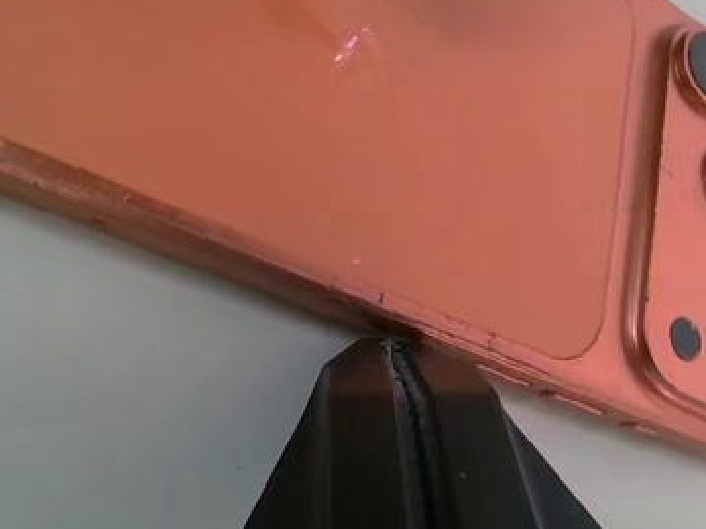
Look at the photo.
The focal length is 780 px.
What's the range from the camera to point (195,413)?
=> about 9.4 cm
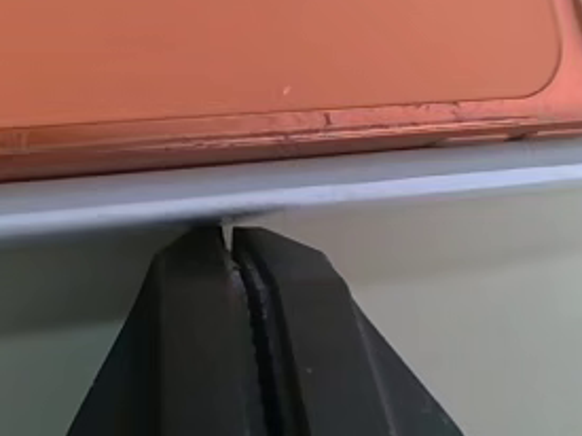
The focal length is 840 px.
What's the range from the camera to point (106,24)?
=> about 8.1 cm
